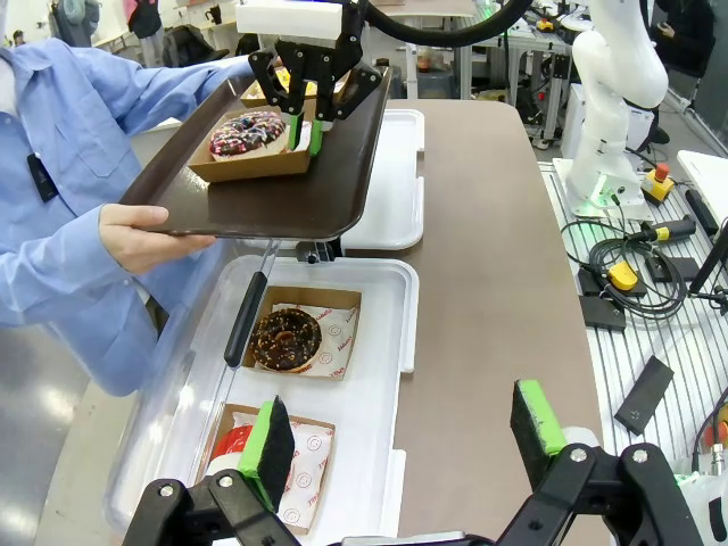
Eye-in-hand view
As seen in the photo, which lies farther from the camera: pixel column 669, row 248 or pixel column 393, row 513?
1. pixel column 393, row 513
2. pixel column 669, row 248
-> 2. pixel column 669, row 248
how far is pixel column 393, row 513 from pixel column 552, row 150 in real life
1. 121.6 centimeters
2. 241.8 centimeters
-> 2. 241.8 centimeters
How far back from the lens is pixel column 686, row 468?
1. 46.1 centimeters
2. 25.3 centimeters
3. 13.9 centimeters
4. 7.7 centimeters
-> 1. 46.1 centimeters
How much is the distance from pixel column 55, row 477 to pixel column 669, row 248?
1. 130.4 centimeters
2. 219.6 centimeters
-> 2. 219.6 centimeters
